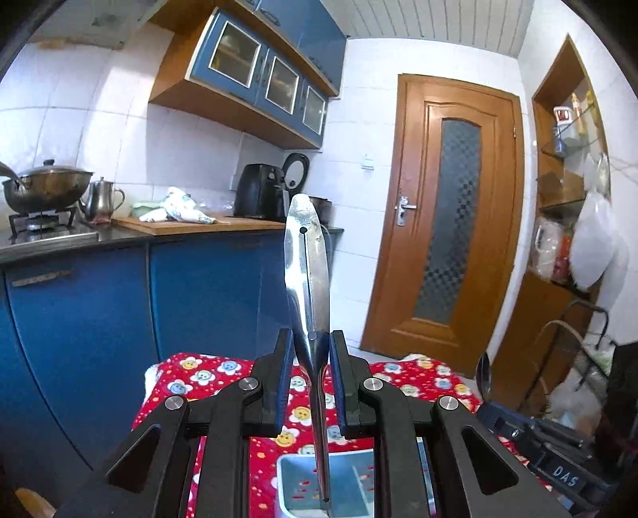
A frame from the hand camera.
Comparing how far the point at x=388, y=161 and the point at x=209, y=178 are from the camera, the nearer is the point at x=209, y=178.
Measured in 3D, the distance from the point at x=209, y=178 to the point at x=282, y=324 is 33.4 in.
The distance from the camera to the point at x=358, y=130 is 55.5 in.
